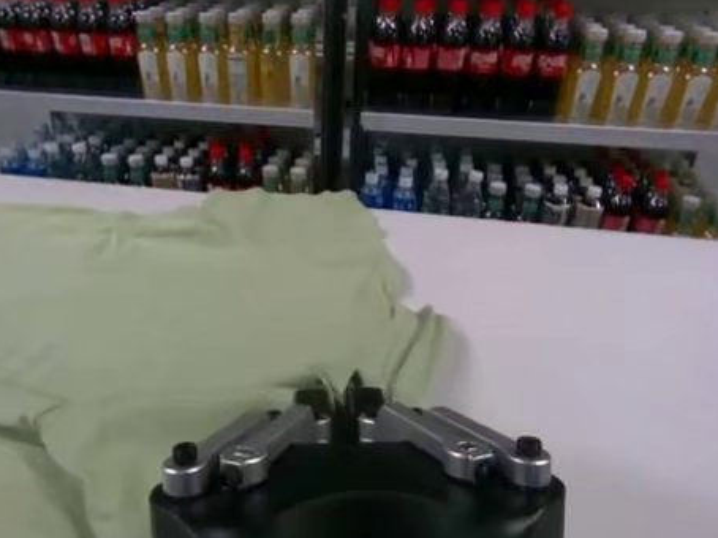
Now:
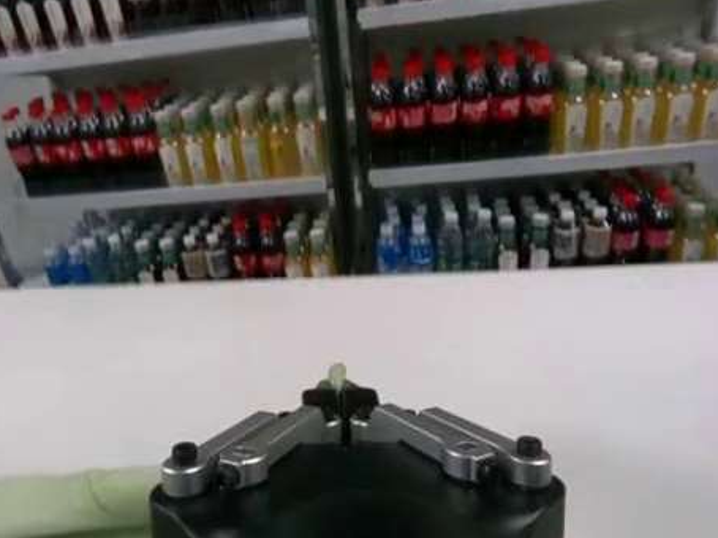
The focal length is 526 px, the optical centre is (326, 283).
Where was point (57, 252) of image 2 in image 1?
[16, 154]
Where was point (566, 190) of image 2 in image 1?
[563, 166]
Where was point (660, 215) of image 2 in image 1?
[654, 203]
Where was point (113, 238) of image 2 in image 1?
[78, 146]
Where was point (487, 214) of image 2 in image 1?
[479, 177]
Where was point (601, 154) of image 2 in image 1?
[607, 129]
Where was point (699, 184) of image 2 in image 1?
[698, 178]
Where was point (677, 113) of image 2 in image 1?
[692, 96]
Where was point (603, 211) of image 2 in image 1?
[597, 191]
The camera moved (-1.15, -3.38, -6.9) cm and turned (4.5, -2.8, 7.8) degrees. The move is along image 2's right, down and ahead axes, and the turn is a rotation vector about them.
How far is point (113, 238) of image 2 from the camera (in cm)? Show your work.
Match in image 1: (78, 146)
Lens distortion: small
Without the rotation = (78, 146) rotated by (-4.5, 2.8, -7.8) degrees = (99, 223)
Shift in y = 223 - 238 = -15 px
Pixels from centre = 223 - 283 = -60 px
Depth = (focal length * move down - pixels from centre * move ahead) / shift = (526 * (-3.38) - (-60) * (-6.9)) / (-15) = (-1777.88 - 414) / (-15) = -2191.88 / (-15) = 146.1 cm
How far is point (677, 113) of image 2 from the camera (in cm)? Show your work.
Match in image 1: (692, 96)
Lens distortion: small
Without the rotation = (692, 96) rotated by (-4.5, 2.8, -7.8) degrees = (694, 86)
Shift in y = 86 - 113 = -27 px
Pixels from centre = 86 - 283 = -197 px
Depth = (focal length * move down - pixels from centre * move ahead) / shift = (526 * (-3.38) - (-197) * (-6.9)) / (-27) = (-1777.88 - 1359.3) / (-27) = -3137.18 / (-27) = 116.2 cm
